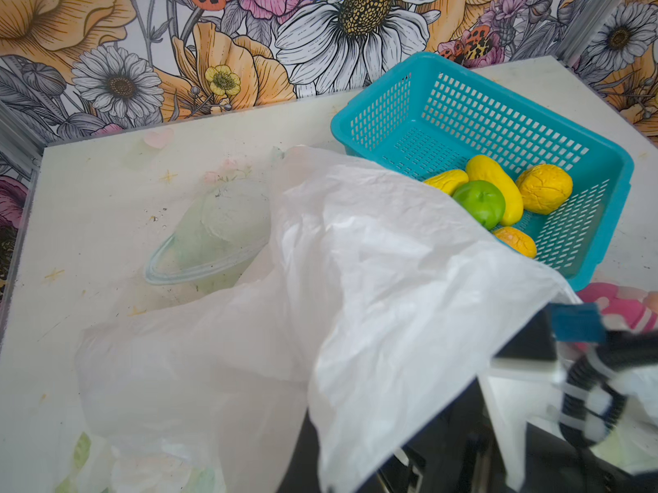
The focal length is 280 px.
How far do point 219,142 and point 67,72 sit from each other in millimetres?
242

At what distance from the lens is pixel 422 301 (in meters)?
0.061

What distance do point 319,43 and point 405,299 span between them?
585 millimetres

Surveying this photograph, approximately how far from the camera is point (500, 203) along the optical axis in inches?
14.83

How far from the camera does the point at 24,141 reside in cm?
48.1

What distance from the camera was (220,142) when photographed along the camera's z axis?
0.505 m

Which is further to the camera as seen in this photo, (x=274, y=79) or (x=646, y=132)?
(x=646, y=132)

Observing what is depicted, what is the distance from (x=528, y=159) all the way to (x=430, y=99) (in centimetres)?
19.3

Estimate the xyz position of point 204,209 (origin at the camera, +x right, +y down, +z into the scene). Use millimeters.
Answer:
(-198, -55, 440)

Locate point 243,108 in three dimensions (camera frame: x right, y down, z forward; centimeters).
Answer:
(-18.0, -27.1, 57.5)

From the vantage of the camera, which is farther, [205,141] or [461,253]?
[205,141]

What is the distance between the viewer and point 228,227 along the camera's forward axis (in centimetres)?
42.7

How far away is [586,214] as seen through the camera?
1.191 ft

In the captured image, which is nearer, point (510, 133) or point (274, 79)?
point (510, 133)

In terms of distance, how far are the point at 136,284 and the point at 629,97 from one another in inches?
40.92

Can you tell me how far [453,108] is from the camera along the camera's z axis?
0.484 m

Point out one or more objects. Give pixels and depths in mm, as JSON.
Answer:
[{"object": "flimsy plastic bag", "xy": [373, 277], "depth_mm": 65}]

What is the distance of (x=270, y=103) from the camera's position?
582mm
